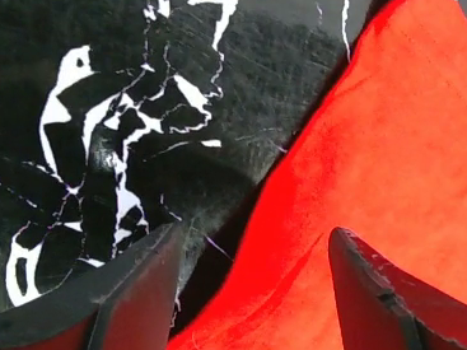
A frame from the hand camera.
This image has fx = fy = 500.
distance camera the red sleeve at [421, 154]
1. 0.19 metres 2. 0.10 metres
1.
Is the arm lined up on the red sleeve at [421, 154], give or take 0.03 metres?
1. No 2. Yes
1.
